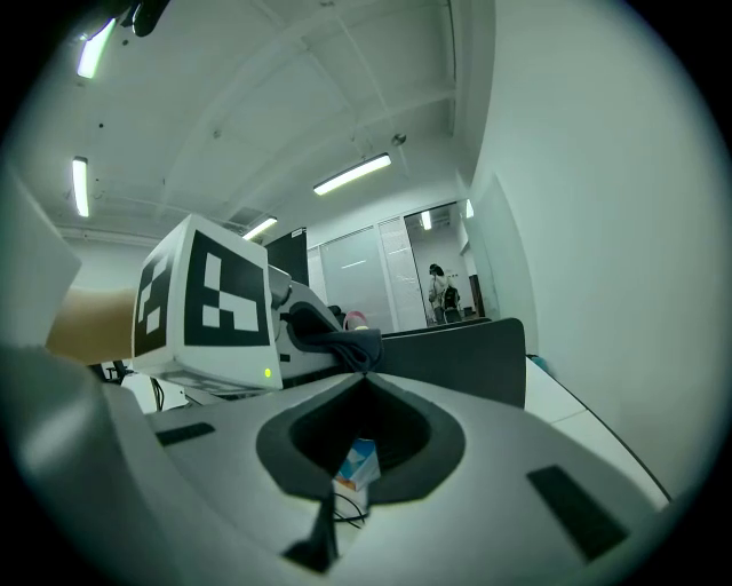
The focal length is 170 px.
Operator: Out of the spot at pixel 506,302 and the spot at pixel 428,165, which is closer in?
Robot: the spot at pixel 506,302
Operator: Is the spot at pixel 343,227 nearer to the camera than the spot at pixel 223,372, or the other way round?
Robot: the spot at pixel 223,372
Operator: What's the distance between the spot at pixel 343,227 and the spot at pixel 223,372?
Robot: 3.21 metres
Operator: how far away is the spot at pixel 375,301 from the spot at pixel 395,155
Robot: 2.66 metres
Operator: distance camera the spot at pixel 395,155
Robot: 2.63 metres
